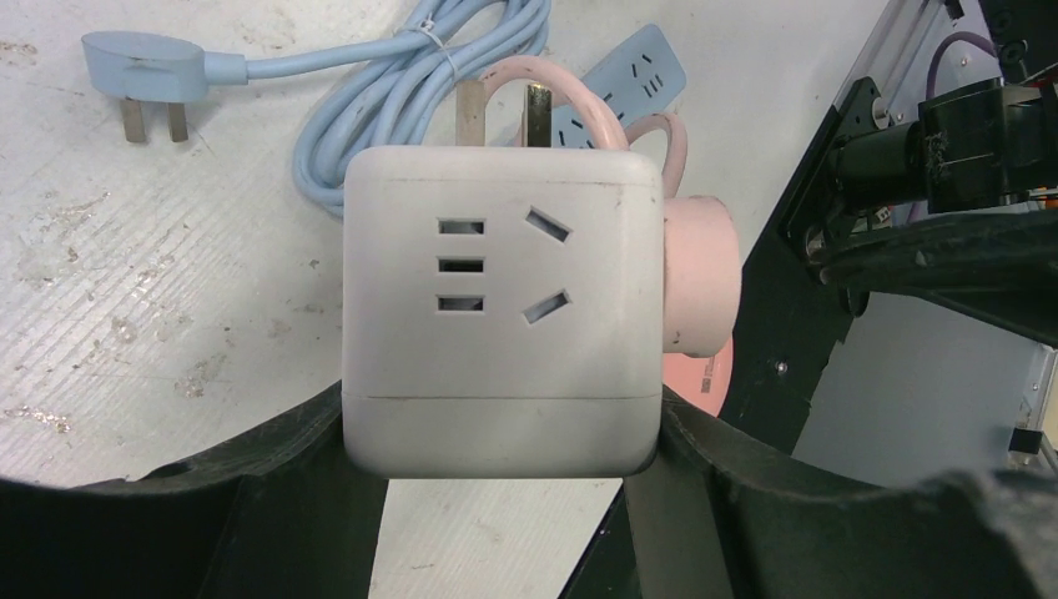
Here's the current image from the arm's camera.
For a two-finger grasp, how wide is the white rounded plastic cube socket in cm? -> 5.4 cm.
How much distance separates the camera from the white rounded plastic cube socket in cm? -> 9.0 cm.
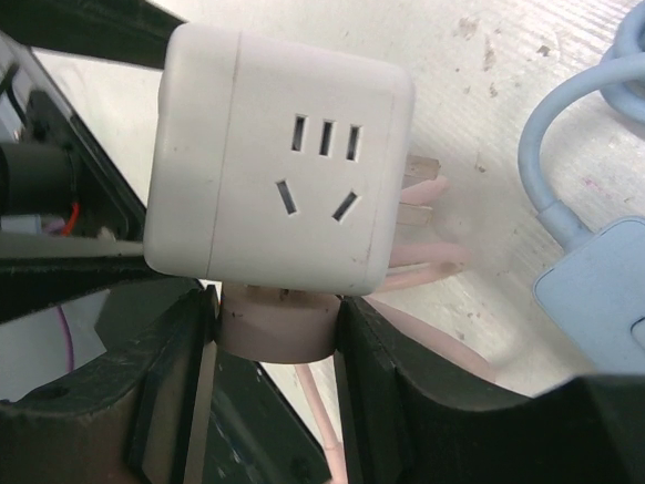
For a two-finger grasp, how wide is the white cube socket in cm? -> 5.5 cm.
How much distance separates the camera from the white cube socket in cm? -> 10.4 cm.
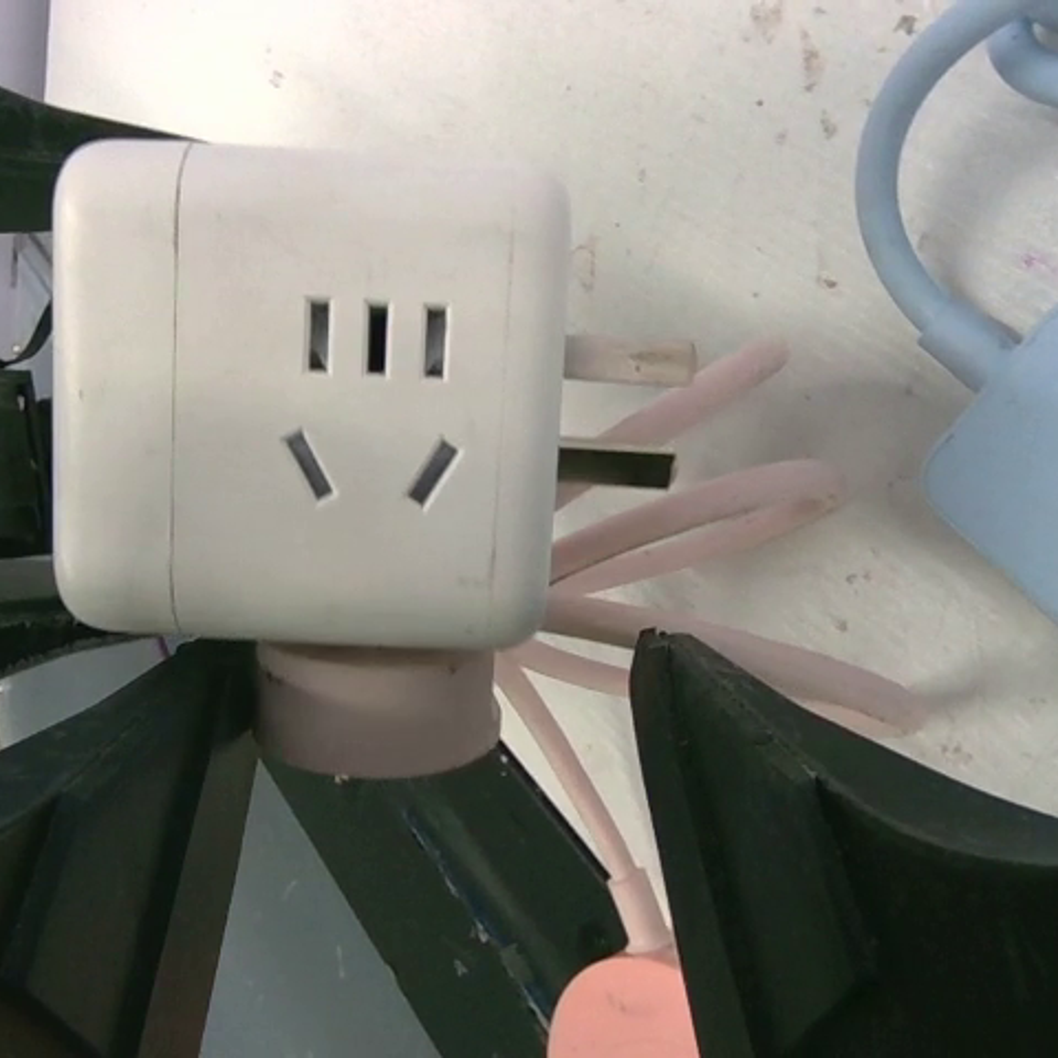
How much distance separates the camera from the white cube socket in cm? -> 10.3 cm.
